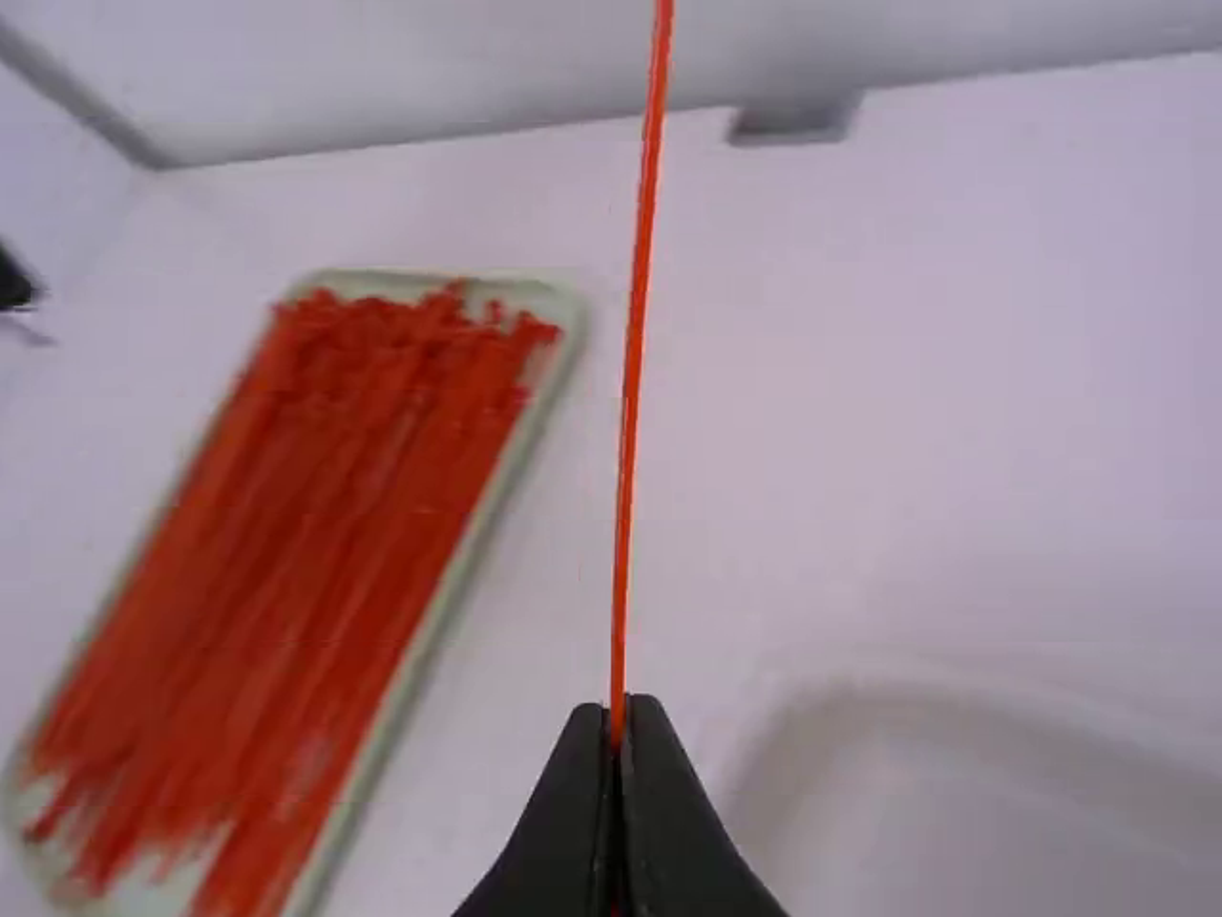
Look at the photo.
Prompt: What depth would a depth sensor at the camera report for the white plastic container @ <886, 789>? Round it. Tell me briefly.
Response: 23 centimetres or so.

